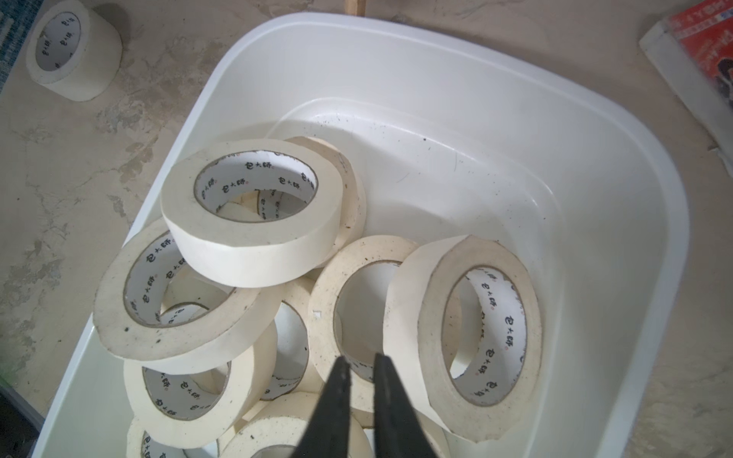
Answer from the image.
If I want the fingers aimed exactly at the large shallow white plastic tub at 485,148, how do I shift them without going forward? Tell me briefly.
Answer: Roughly 11.0 cm right and 4.2 cm up.
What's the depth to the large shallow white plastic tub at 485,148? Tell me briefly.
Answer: 23.6 cm or so.
